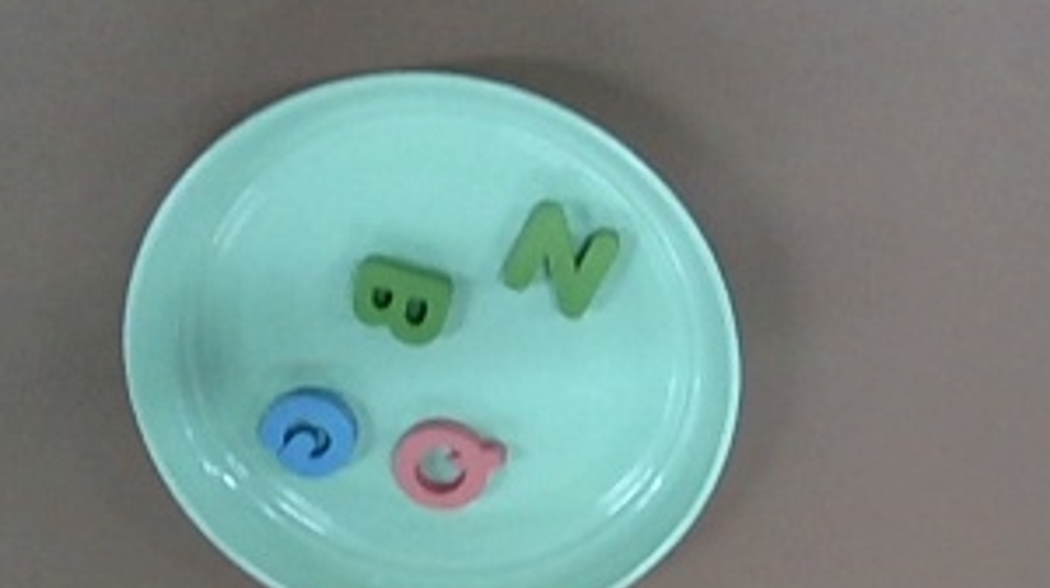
(1) would the red letter be more than 7.5 cm across
Yes or no?
Solution: No.
(2) dist the pale mint green plate seen at (225, 264) to the red letter seen at (449, 467) (cm)? Digits only.
Solution: 10
